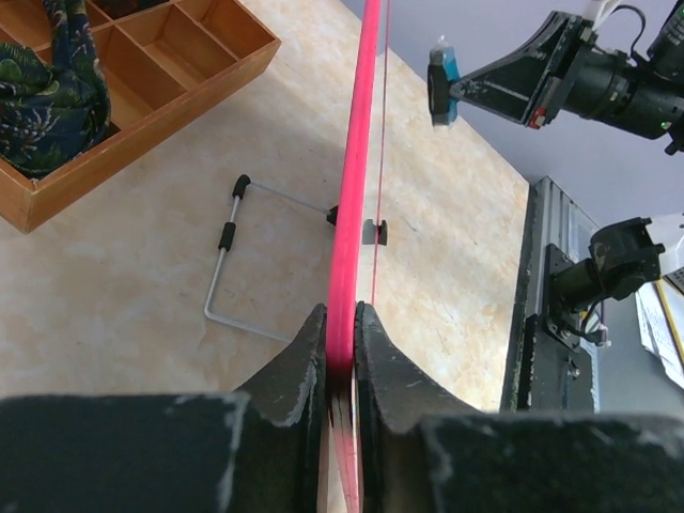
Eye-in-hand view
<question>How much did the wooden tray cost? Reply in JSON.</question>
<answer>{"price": null, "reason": "can't tell from the photo"}</answer>
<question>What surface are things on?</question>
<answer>They are on a beige, marble-patterned tabletop.</answer>
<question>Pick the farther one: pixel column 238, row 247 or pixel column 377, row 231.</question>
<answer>Pixel column 377, row 231</answer>
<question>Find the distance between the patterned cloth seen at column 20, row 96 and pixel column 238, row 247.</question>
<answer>7.5 inches</answer>
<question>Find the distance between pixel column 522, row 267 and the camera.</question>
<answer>27.1 inches</answer>
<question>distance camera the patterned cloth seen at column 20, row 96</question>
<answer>11.3 inches</answer>
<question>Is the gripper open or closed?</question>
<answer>Nearly closed, on something pink</answer>
